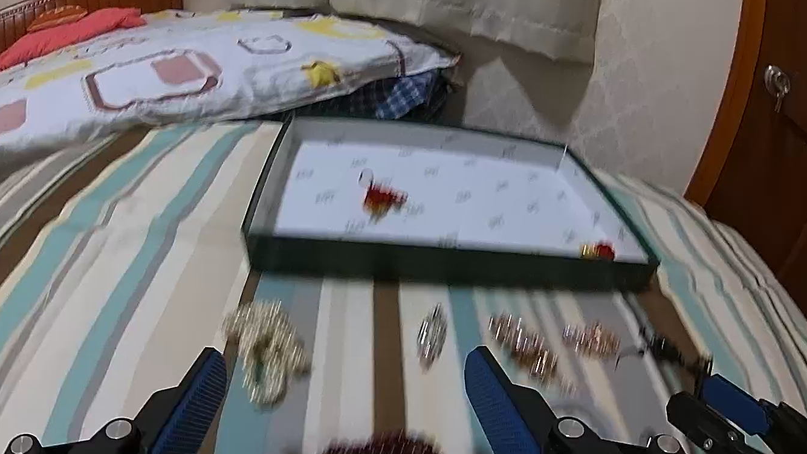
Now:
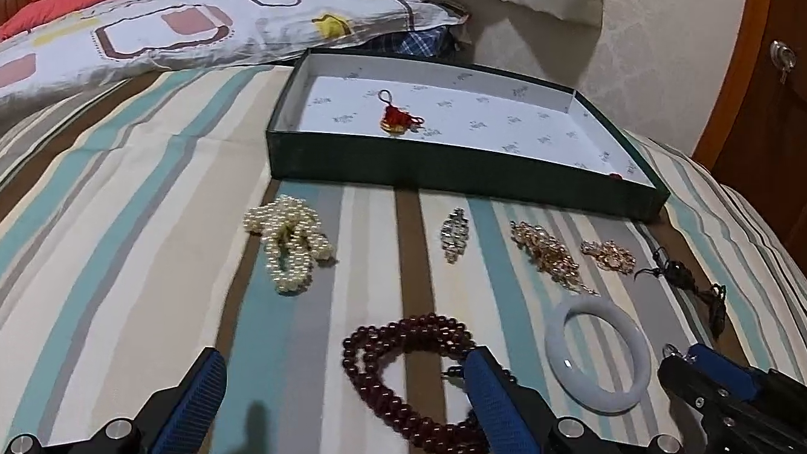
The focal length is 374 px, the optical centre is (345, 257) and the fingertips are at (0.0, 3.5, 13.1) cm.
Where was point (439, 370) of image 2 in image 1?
out of view
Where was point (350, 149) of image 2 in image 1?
[326, 248]
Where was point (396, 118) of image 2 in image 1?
[378, 198]
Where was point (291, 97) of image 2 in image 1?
[273, 175]
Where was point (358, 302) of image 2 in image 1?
[331, 415]
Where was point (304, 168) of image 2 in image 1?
[282, 261]
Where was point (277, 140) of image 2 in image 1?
[253, 240]
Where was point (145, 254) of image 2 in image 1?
[132, 351]
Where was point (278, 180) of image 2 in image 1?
[257, 272]
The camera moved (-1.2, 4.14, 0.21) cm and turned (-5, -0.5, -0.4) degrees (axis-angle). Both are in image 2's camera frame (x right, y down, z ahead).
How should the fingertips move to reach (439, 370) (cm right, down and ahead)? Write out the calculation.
In image 1: out of view, so can't triangulate
Estimated depth: about 15.1 cm
Right of the camera: about 4.0 cm
Down from the camera: about 4.9 cm
Offset = (right, down, depth) - fingertips = (4.0, 4.9, 15.1) - (0.0, 3.5, 13.1) = (4.0, 1.4, 2.0) cm
If I closed now, would that point be between the fingertips? no
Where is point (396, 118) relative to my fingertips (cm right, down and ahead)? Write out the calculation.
In image 1: (378, 198)
Lens distortion: too large to triangulate
Estimated depth: about 29.1 cm
Right of the camera: about 4.2 cm
Down from the camera: about -11.4 cm
Offset = (right, down, depth) - fingertips = (4.2, -11.4, 29.1) - (0.0, 3.5, 13.1) = (4.2, -14.9, 16.0) cm
If I closed now, would that point be between the fingertips? no
